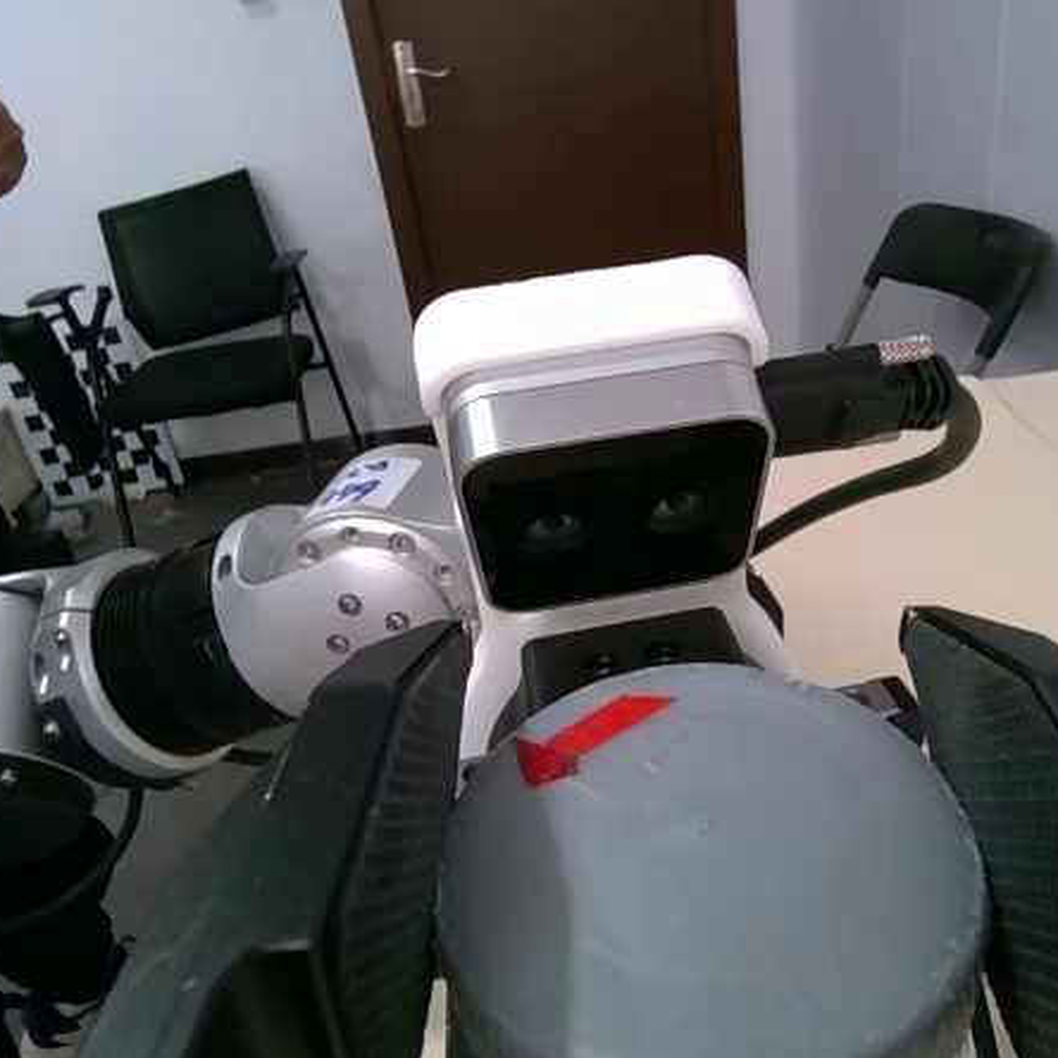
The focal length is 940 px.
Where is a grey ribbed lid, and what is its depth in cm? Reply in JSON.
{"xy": [713, 935], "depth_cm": 7.0}
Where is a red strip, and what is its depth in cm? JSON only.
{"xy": [549, 761], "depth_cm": 8.5}
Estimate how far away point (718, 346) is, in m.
0.12
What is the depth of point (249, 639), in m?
0.23
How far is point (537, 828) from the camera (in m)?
0.08
